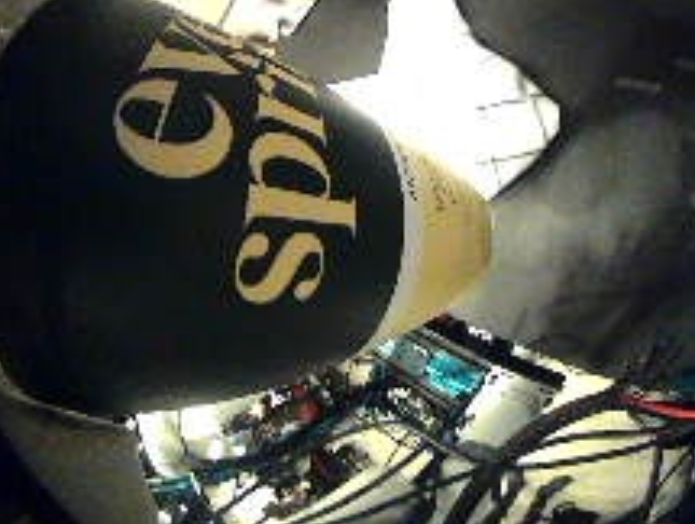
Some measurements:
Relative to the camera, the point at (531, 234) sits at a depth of 22.6 cm.
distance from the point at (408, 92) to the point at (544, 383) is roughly 52.2 cm
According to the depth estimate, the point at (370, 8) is 29.7 cm from the camera.
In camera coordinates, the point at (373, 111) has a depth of 34.3 cm.
